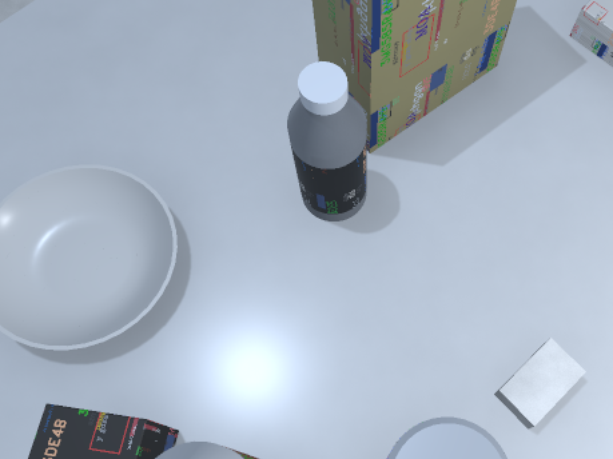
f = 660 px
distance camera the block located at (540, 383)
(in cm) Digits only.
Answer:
45.2
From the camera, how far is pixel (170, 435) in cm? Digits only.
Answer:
46.6
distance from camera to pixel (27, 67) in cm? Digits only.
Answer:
61.5
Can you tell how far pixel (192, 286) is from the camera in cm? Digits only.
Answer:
52.6
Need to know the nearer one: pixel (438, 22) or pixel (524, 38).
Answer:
pixel (438, 22)
